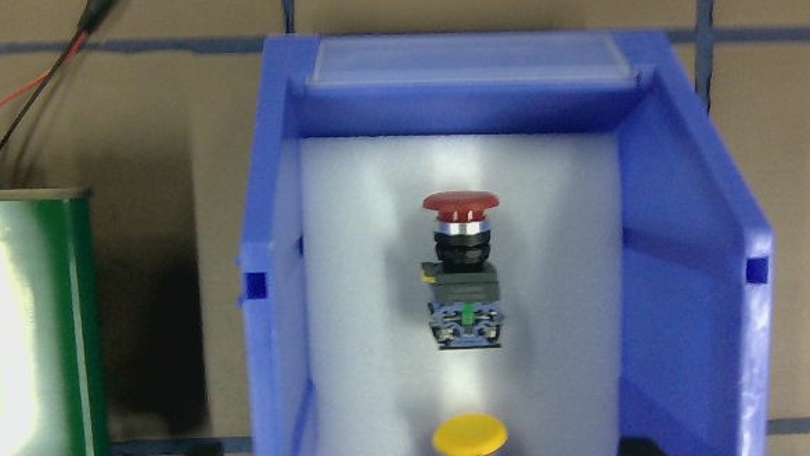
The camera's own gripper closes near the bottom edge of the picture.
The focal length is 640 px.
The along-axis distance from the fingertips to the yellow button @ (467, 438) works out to 16.9 cm.
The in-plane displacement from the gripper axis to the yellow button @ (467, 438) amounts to 3.8 cm right and 7.4 cm down.
